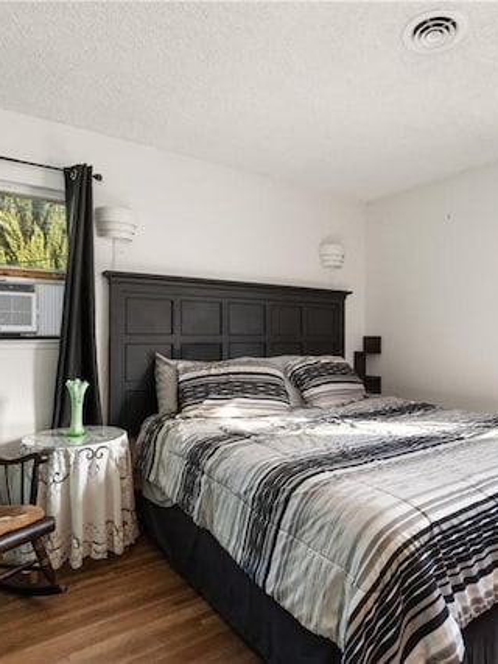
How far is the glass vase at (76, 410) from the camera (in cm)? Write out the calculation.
Opposite edges: (77, 377), (77, 436)
Physical size ≈ 32.5 cm
Apparent size = 436 − 377 = 59 px
Focal length ≈ 460 px
Distance = focal length × physical size / apparent size = 460 × 32.5 / 59 = 253.4 cm
